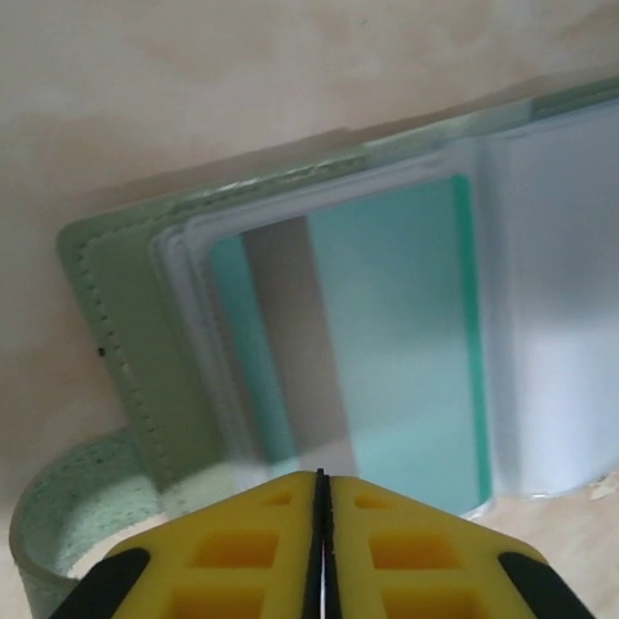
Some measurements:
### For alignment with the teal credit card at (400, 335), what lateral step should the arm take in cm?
1.6 cm right

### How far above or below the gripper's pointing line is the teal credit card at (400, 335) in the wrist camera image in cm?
2.0 cm up

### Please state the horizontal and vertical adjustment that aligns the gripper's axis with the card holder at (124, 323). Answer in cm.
3.6 cm left and 3.0 cm up

